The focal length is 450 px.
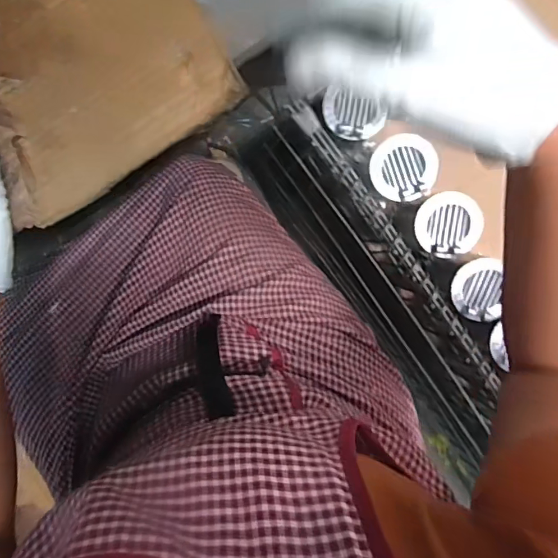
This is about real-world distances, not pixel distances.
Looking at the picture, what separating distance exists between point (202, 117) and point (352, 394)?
286 millimetres

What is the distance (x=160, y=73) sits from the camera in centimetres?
34.0

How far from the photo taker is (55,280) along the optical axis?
56.0 cm

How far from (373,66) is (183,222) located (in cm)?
35.3

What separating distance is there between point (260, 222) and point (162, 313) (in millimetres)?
160

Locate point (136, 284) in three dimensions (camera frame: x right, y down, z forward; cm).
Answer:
(-17.5, 0.7, 52.6)

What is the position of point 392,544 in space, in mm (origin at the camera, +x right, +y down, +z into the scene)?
(47, 115, 201)

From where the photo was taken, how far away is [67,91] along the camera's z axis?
0.335 meters

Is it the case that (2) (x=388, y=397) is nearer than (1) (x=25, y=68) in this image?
No

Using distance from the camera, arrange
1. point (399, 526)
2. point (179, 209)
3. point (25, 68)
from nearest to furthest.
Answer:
point (399, 526), point (25, 68), point (179, 209)

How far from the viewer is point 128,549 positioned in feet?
0.647

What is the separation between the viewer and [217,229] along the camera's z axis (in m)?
0.524

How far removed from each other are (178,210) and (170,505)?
0.370m

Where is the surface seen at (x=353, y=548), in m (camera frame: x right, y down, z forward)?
(0.031, 0.119, 0.201)

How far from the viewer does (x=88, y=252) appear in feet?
1.842

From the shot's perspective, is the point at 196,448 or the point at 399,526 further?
the point at 196,448

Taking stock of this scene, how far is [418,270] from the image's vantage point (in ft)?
2.263

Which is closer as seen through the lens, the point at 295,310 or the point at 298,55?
the point at 298,55

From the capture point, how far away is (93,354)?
50.2 cm

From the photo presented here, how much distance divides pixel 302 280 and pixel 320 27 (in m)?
0.309

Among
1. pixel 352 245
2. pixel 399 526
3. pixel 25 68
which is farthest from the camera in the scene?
pixel 352 245

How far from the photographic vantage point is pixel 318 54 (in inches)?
8.74

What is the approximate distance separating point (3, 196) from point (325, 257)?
2.524ft
